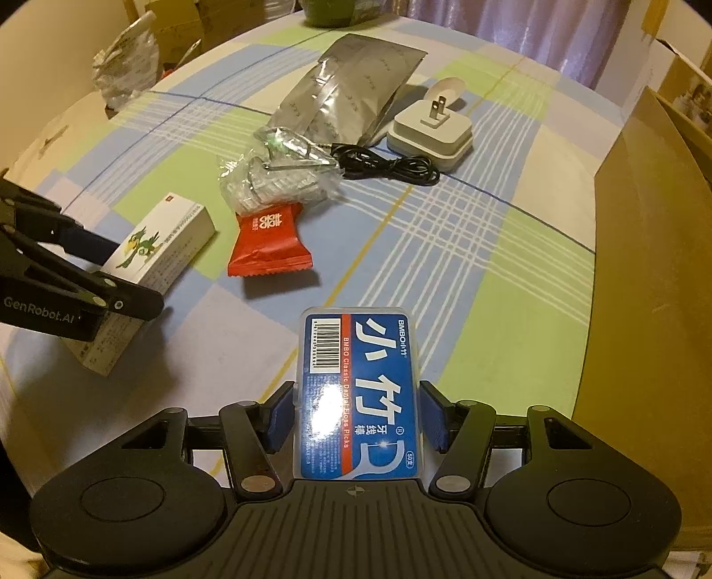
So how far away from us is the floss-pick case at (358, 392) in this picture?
It's 0.125 metres away.

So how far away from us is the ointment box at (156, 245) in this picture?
It's 0.176 metres away.

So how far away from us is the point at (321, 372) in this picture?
It's 0.129 metres away.

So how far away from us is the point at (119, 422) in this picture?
It's 0.153 metres away.

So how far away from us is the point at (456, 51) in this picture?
It's 0.384 metres away.

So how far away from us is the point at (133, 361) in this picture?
It's 0.171 metres away.

